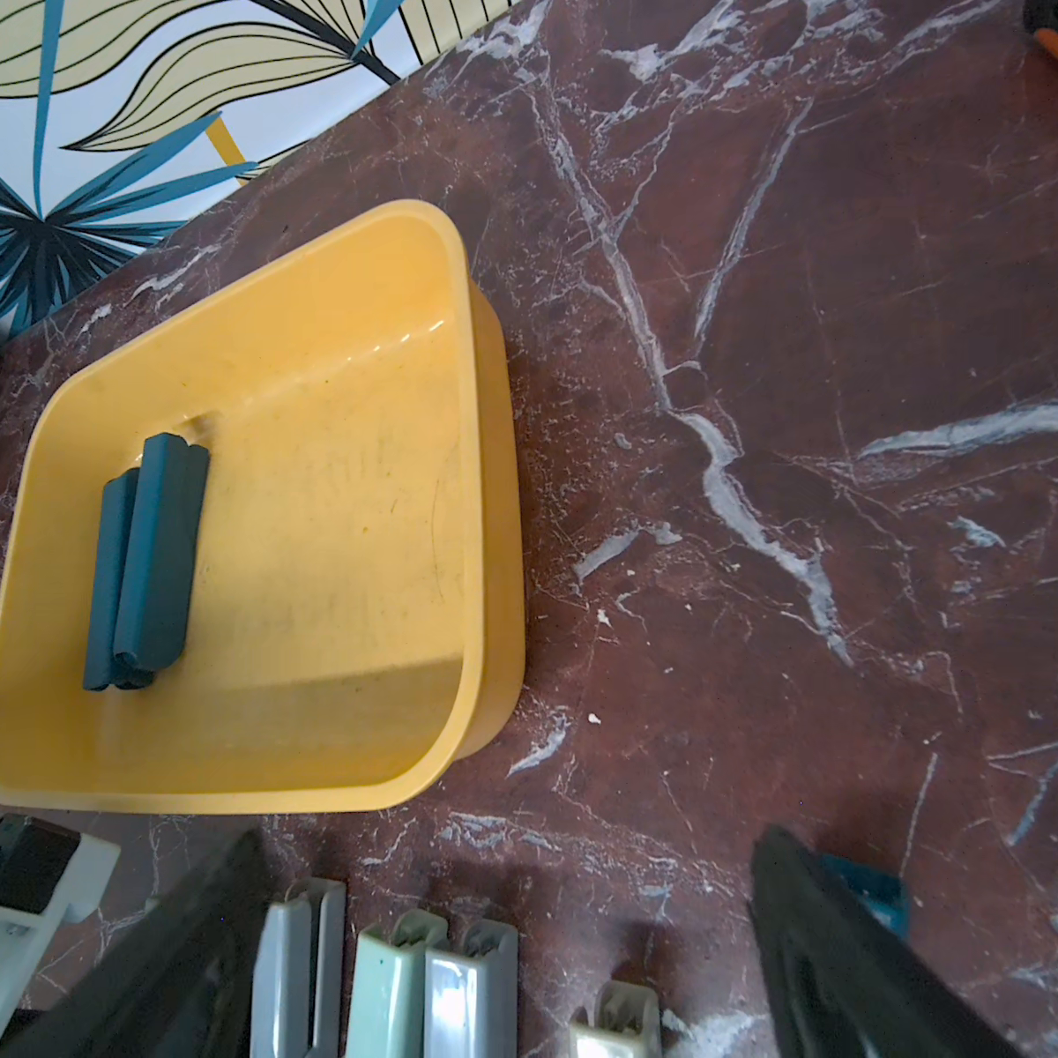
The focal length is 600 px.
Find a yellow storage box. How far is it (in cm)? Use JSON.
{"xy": [343, 677], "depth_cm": 32.0}
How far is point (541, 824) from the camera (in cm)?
25.6
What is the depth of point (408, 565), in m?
0.32
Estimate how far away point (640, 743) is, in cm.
24.4
